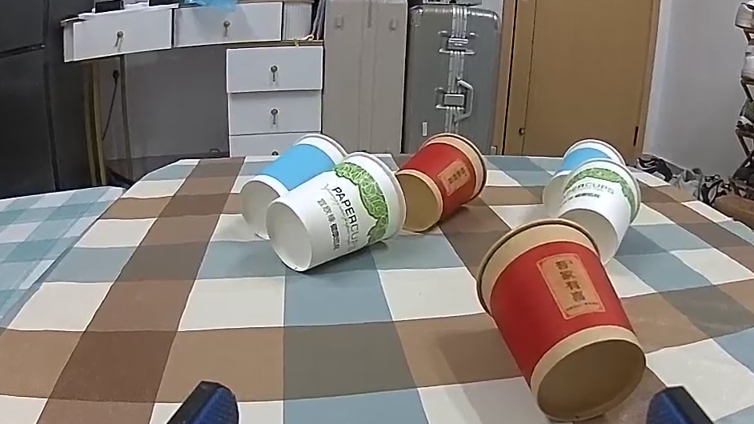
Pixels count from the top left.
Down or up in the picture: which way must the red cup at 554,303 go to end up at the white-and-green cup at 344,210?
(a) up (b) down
(a)
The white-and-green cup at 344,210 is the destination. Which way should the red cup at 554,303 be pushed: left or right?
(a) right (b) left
(b)
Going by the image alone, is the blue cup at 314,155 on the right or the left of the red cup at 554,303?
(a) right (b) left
(b)
